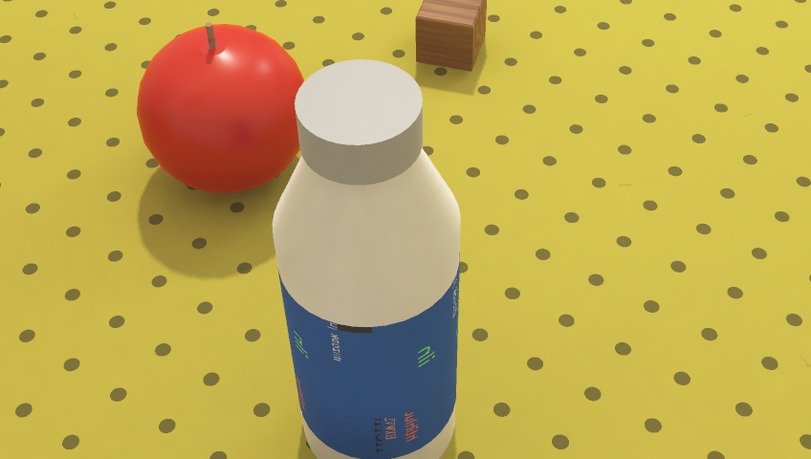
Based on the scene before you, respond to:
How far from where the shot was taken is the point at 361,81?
0.877ft

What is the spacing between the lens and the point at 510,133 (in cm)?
45.3

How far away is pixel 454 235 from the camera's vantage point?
0.944 feet

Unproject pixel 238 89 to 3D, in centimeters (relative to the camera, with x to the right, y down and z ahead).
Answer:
(-5.8, -4.9, 39.2)

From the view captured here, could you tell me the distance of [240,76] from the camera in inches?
15.49

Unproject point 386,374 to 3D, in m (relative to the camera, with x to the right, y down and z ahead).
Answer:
(-0.005, 0.039, 0.304)

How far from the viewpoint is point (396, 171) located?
263 mm

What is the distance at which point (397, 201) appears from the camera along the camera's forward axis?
0.884 feet

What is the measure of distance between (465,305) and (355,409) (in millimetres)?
88

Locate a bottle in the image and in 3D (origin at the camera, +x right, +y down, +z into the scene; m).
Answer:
[369,269], at (-0.009, 0.010, 0.275)

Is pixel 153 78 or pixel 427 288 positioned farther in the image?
pixel 153 78

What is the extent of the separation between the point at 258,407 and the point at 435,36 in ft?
0.598

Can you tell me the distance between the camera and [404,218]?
10.71 inches

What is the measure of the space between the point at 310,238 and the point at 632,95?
231 mm

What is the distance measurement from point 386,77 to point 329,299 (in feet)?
0.189

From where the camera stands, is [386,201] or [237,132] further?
[237,132]

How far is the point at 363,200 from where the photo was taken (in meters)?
0.267

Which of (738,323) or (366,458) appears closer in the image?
(366,458)
